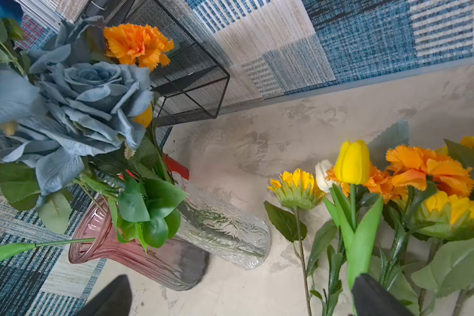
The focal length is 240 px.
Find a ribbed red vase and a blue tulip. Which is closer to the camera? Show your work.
Ribbed red vase: pixel (174, 264), depth ≈ 42.2 cm
Blue tulip: pixel (8, 9), depth ≈ 29.2 cm
Depths: 29.2 < 42.2
Closer to the camera: blue tulip
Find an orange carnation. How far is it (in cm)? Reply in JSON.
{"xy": [416, 163], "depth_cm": 23.3}
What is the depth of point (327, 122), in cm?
45.5
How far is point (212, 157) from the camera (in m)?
0.64
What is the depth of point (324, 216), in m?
0.37
